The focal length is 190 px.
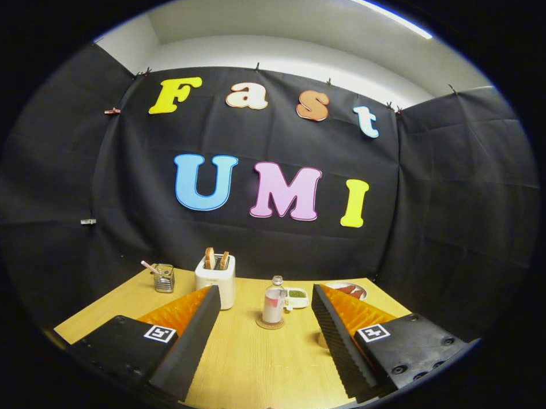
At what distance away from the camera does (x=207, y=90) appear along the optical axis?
83.7 centimetres

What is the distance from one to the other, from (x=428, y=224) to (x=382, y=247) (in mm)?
364

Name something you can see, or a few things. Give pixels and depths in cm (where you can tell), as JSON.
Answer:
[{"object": "small clear glass bottle", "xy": [274, 303]}, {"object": "small white dish", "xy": [297, 297], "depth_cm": 64.3}, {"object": "white toaster", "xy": [216, 278], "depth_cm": 49.8}, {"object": "light wooden counter", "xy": [253, 366]}]

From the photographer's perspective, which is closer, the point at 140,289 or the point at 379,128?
the point at 140,289

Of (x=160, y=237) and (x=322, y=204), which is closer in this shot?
(x=160, y=237)

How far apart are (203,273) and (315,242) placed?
0.634m

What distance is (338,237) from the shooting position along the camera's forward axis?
996mm

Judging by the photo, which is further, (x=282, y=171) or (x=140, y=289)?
(x=282, y=171)

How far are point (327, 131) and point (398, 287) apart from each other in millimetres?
1224

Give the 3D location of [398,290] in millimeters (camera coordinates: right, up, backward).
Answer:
(845, -642, -930)

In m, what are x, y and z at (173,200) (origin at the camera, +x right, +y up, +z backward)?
(-0.475, 0.028, -0.819)

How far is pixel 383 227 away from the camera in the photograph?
107.4 cm

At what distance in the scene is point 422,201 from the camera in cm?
93.5

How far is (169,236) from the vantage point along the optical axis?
2.657 feet

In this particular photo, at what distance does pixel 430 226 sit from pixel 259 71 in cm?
153.0

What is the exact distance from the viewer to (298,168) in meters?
0.944

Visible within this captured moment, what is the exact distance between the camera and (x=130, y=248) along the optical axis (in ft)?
2.490

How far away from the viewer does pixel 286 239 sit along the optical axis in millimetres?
931
